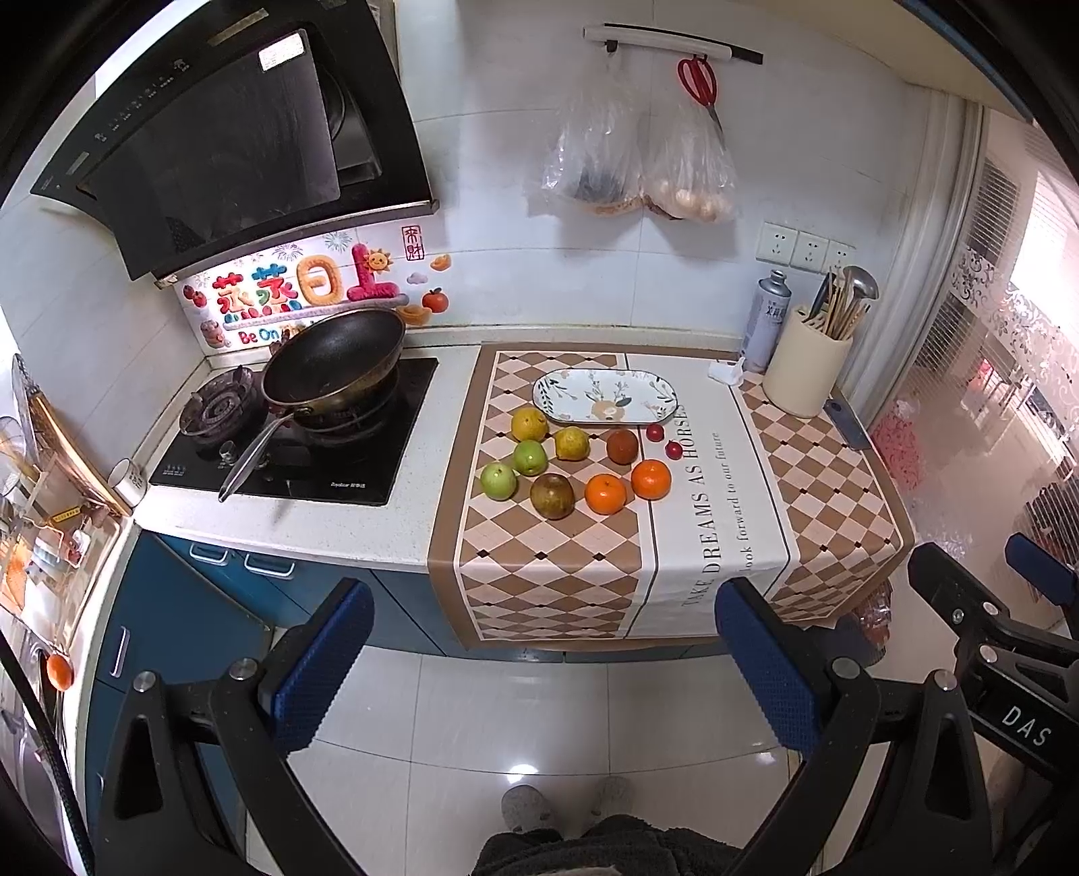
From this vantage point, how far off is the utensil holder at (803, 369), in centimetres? It's 69.8 centimetres away.
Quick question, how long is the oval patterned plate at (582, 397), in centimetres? Roughly 28.1 centimetres at its longest.
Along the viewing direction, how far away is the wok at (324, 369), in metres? I'd say 0.784 metres.
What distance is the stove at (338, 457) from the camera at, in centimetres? The camera is 71.0 centimetres from the stove at (338, 457).
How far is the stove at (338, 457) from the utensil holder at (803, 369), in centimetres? Approximately 92.4 centimetres.
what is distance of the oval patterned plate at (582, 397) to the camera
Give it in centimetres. It's about 79.9 centimetres away.
